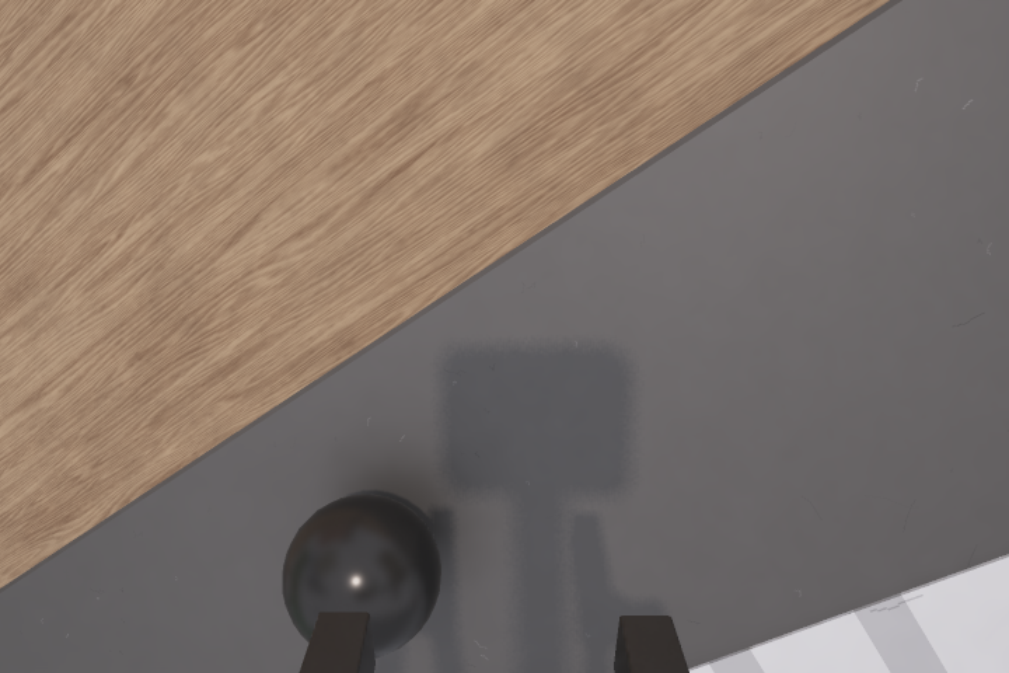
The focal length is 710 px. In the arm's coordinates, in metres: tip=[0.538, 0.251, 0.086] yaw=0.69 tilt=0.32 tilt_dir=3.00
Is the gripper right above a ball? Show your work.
Ball: pixel (363, 568)
Going straight down, the gripper lands at: (586, 369)
Gap right in the picture ~ -0.066 m
Gap up in the picture ~ -0.057 m
Picture right, in the arm's axes = (cos(yaw), sin(yaw)) = (cos(0.69), sin(0.69)) = (0.771, 0.637)
Picture up, in the arm's axes = (-sin(yaw), cos(yaw)) = (-0.637, 0.771)
Move = gap right * picture right + gap up * picture up = -0.066 * (0.771, 0.637) + (-0.057) * (-0.637, 0.771) = (-0.015, -0.086) m
New position = tip + move = (0.538, 0.251) + (-0.015, -0.086) = (0.523, 0.165) m
Distance to move = sqrt((-0.015)**2 + (-0.086)**2) = 0.087 m
Lined up (within 0.02 m)? 0.087 >= 0.02, so no
